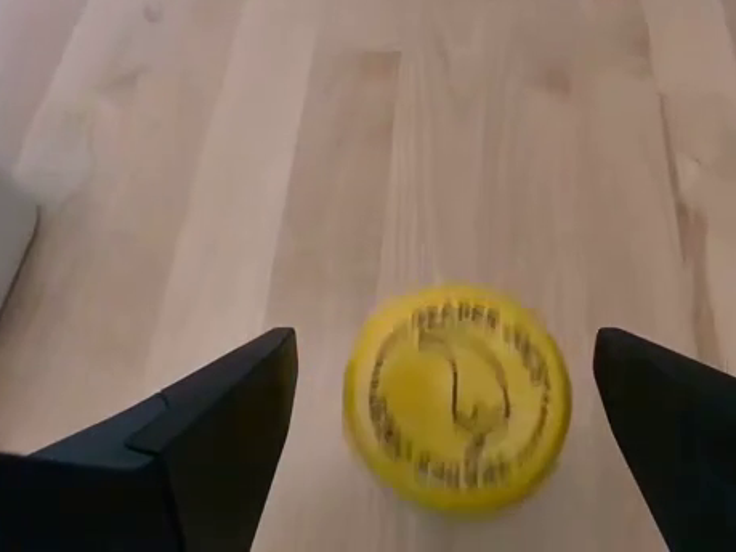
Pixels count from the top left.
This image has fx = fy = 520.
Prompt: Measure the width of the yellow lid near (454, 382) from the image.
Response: 47 mm

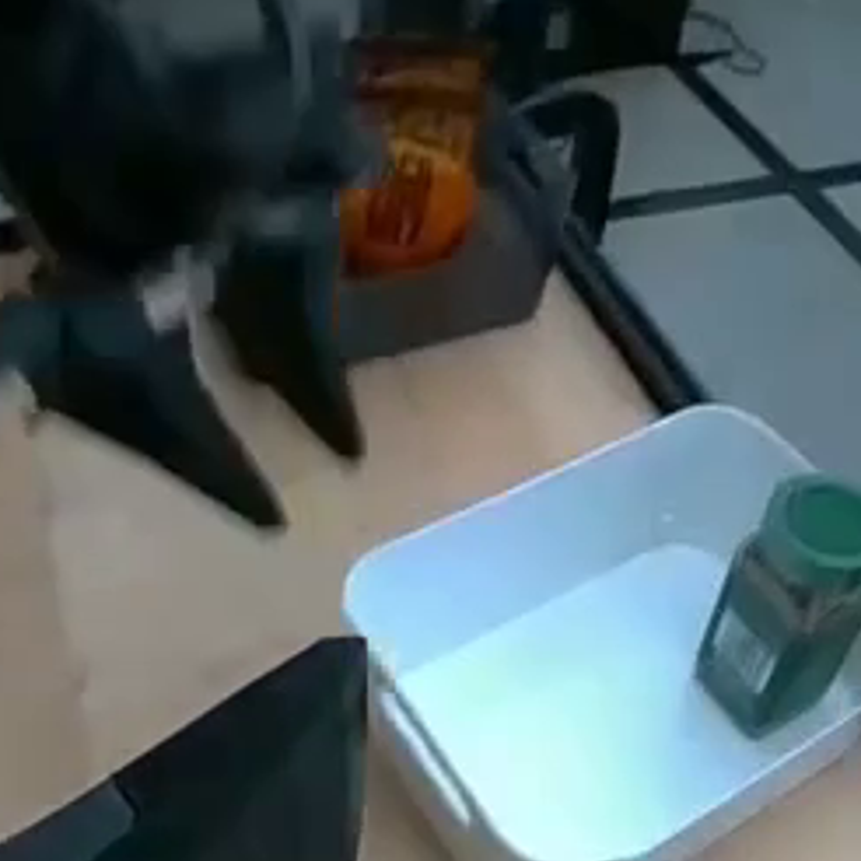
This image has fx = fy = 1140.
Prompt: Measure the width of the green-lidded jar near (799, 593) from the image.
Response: 49 mm

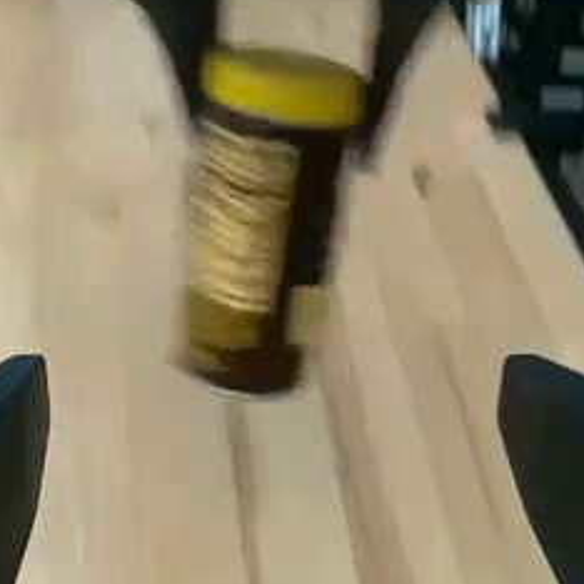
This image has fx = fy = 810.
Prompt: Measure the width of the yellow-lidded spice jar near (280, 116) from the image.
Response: 47 mm

